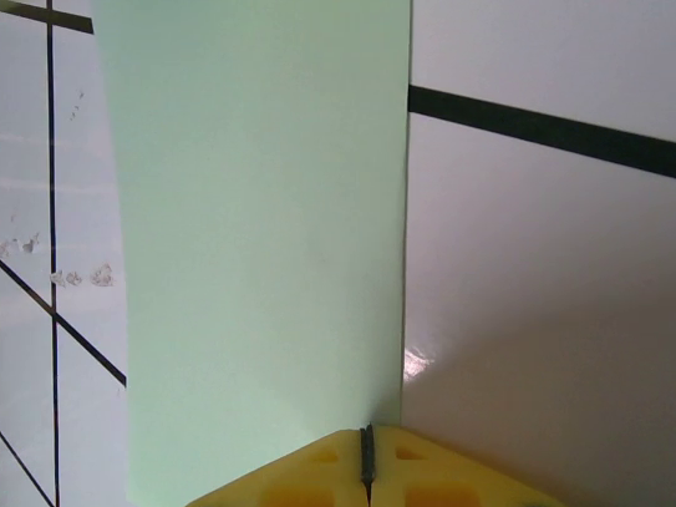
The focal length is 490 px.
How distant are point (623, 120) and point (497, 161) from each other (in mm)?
17

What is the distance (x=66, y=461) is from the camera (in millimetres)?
200

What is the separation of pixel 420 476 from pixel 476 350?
0.021 m

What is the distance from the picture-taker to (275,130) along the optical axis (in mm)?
99

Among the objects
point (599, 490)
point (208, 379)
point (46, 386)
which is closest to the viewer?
point (599, 490)

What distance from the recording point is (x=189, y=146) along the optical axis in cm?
11.8

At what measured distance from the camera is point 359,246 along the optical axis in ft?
0.295

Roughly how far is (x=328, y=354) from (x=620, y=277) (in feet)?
0.183

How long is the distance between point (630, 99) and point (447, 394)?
2.03 inches

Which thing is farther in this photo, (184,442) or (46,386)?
(46,386)

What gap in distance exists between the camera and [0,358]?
0.769 ft

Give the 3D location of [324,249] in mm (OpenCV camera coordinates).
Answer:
(-3, -1, 95)

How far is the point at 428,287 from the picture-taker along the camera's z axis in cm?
8.2

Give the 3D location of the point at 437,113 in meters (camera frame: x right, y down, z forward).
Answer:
(0.016, -0.022, 0.077)

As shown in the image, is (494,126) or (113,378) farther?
(113,378)

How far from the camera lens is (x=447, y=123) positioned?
7.6cm

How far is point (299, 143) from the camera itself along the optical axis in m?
0.096

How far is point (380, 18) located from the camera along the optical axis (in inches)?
3.18

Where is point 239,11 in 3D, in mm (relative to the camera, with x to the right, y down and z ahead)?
(-20, -48, 101)

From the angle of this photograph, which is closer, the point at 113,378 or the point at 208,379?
the point at 208,379

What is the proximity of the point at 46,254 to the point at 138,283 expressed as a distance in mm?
64

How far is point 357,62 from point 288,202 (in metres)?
0.030

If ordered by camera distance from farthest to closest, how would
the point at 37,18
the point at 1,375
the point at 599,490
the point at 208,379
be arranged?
the point at 1,375 → the point at 37,18 → the point at 208,379 → the point at 599,490
